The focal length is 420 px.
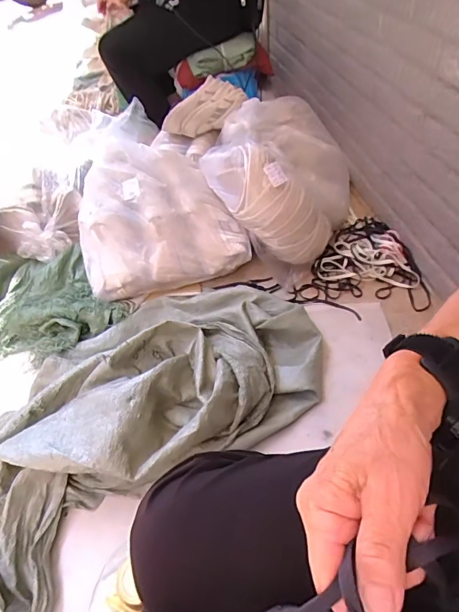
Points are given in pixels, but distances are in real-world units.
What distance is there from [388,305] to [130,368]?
1.992 ft

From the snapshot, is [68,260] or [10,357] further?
[68,260]

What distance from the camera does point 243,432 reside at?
2.489ft

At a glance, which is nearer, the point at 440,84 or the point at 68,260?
the point at 440,84

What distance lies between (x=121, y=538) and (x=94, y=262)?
0.634 m

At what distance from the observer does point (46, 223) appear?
1216mm

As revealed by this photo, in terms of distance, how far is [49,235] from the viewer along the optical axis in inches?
47.95

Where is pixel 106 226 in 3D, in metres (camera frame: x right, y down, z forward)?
(-0.302, -0.197, 1.036)

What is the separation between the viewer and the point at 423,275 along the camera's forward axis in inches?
41.05

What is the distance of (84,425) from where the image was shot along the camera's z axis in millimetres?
696

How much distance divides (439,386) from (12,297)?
1098mm

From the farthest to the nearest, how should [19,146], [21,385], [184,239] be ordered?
[19,146] > [184,239] > [21,385]

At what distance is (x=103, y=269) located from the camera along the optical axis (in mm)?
1022

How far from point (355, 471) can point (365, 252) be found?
93.7 cm

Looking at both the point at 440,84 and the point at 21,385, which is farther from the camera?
the point at 21,385

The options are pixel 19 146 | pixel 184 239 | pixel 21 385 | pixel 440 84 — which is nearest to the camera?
pixel 440 84

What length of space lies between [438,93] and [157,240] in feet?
2.285

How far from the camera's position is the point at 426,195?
0.931 meters

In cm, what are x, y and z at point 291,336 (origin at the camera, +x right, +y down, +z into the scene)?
(13.3, 6.6, 90.3)

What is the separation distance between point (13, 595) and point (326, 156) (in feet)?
3.807

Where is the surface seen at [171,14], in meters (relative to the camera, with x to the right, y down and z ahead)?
(-0.208, -1.047, 1.509)

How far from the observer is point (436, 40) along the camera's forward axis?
807 mm

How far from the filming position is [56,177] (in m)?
1.187
